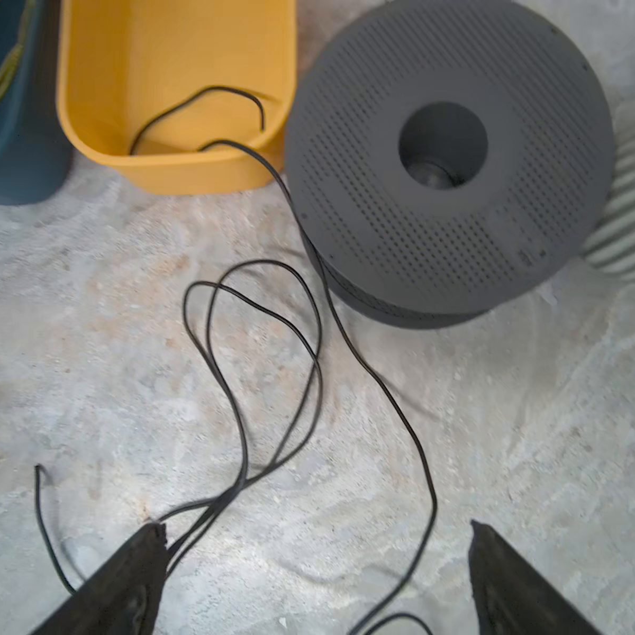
Q: If you ran np.flipud on the photo, which side would the yellow bin located at x=144, y=51 appear on, left or right?
A. right B. left
A: B. left
Q: To bring the perforated grey plastic spool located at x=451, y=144 and the gripper together by moving only the perforated grey plastic spool, which way should it go in the camera view: right or left?
A. right B. left
A: B. left
